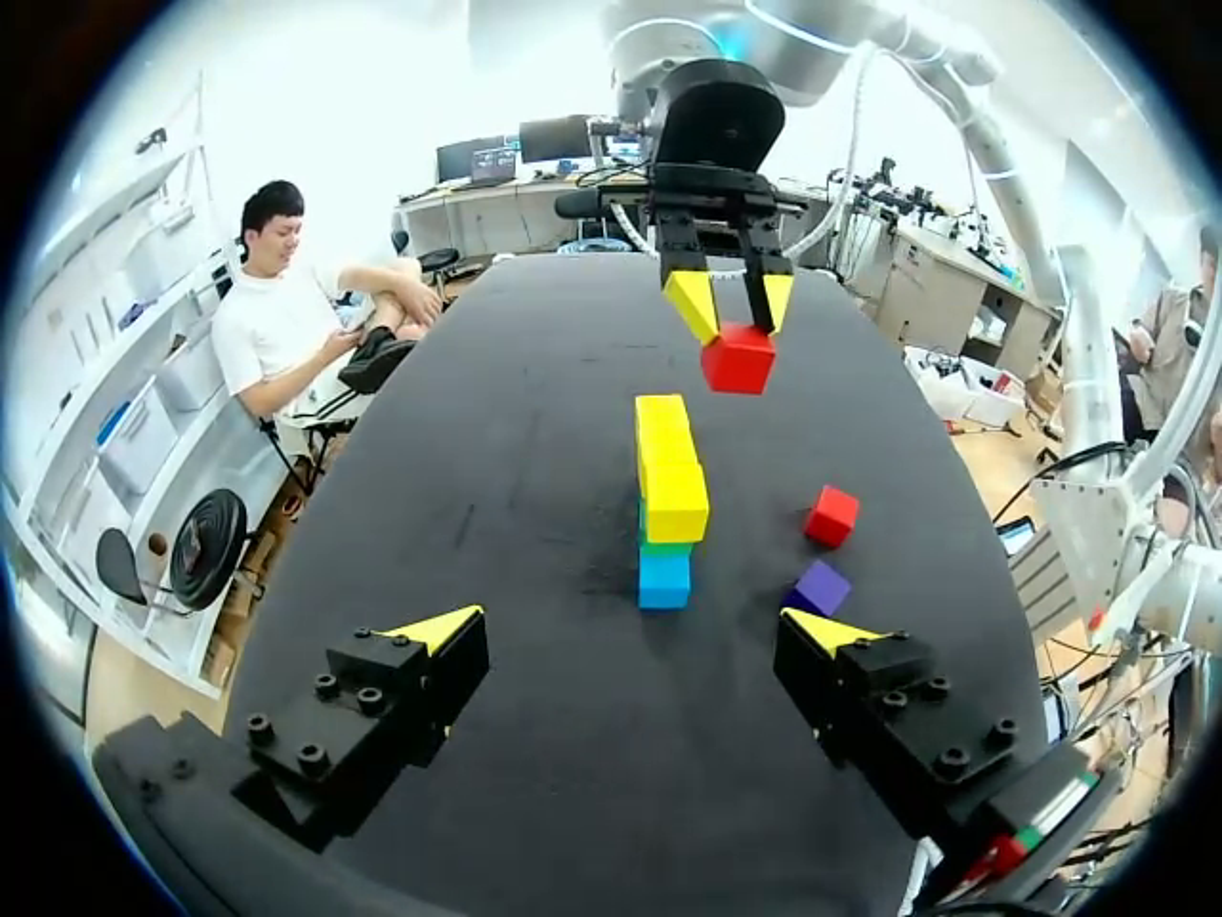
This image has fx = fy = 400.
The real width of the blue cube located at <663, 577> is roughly 31 millimetres.
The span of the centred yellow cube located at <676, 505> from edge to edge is 31 millimetres.
